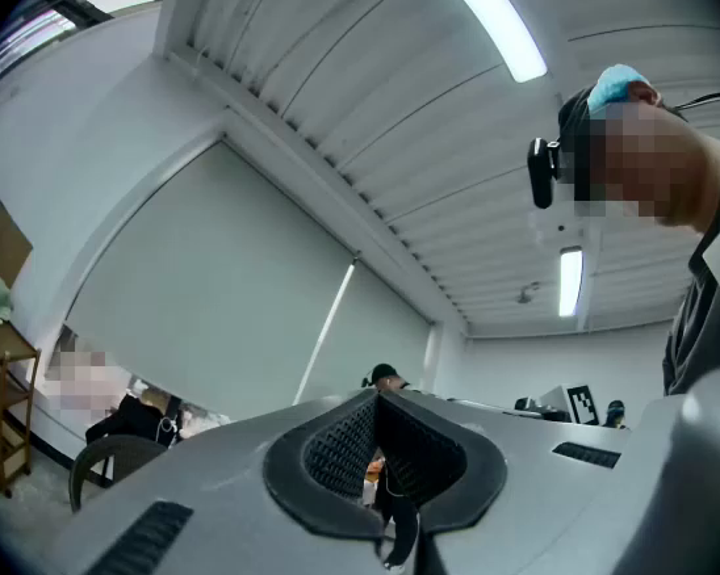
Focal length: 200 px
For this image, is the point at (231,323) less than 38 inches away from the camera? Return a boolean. False
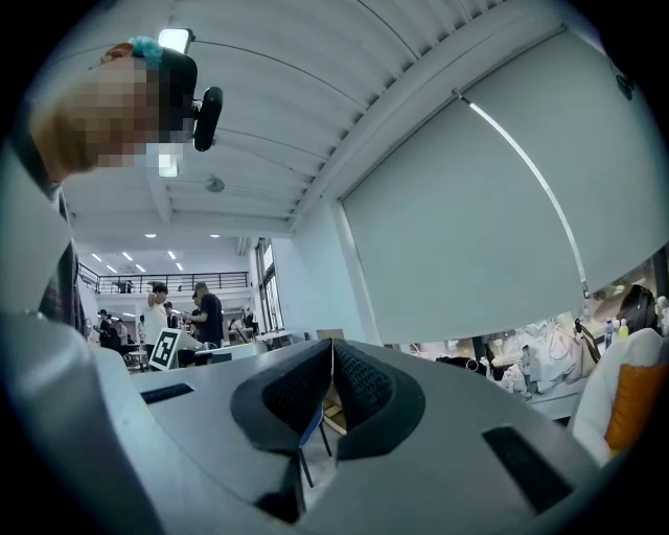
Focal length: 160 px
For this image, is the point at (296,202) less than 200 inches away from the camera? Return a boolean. True
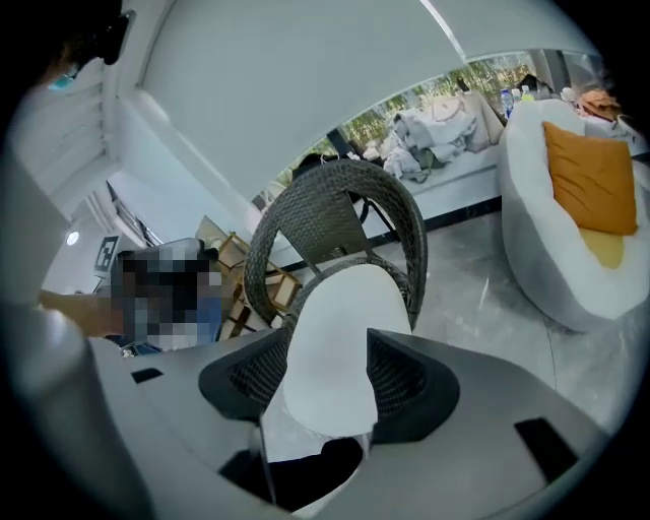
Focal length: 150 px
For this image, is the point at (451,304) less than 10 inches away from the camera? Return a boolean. False
